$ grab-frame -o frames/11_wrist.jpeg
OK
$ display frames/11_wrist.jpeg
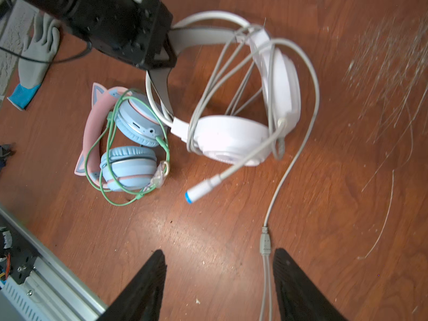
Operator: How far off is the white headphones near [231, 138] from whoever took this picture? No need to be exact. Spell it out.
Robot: Eighteen centimetres
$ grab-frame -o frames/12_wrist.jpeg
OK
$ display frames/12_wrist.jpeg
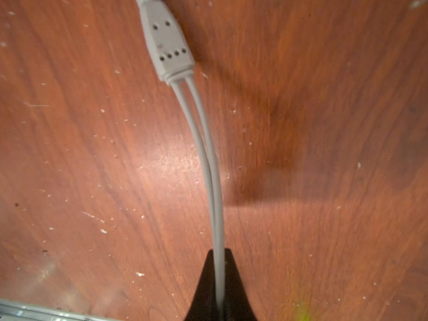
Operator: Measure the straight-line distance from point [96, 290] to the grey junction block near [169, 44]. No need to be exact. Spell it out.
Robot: Twenty-six centimetres
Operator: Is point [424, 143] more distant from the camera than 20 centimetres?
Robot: Nope
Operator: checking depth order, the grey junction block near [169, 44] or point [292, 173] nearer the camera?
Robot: The grey junction block near [169, 44]
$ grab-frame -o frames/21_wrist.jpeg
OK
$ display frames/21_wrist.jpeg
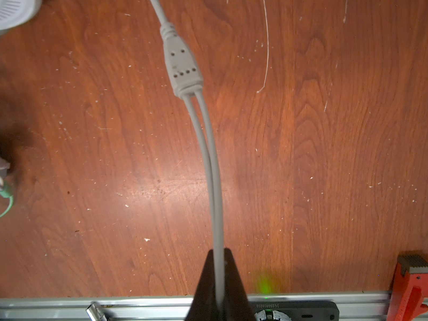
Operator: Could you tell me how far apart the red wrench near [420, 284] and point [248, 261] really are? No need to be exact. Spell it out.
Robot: Twenty-one centimetres
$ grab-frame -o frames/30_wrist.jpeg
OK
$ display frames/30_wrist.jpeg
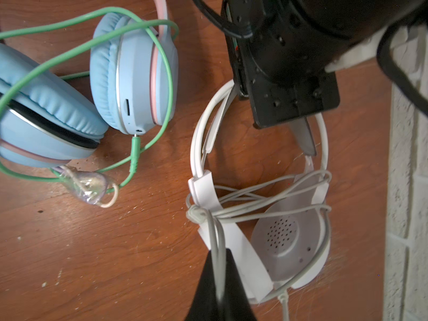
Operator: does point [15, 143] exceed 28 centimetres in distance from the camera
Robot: Nope
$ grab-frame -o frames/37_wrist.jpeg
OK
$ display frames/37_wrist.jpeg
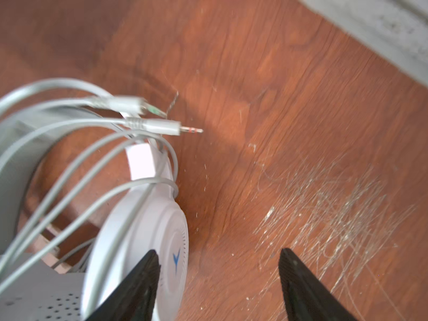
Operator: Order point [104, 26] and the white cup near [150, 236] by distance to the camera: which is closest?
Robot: The white cup near [150, 236]
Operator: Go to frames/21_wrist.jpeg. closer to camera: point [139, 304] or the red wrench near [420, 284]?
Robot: The red wrench near [420, 284]
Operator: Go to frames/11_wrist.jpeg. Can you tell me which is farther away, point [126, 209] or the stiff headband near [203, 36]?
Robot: Point [126, 209]
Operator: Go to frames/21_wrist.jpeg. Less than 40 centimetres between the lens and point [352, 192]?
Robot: Yep
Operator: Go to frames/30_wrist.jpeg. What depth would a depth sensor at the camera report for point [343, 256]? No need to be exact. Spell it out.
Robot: Thirty-four centimetres
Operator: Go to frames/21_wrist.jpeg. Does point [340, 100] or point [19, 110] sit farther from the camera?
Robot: Point [19, 110]
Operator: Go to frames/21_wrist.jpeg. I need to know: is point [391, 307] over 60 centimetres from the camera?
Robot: Nope
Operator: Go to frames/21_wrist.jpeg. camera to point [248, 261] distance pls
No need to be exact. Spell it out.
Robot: Twenty-six centimetres
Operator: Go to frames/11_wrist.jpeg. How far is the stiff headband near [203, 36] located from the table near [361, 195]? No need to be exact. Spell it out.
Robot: Twenty-nine centimetres
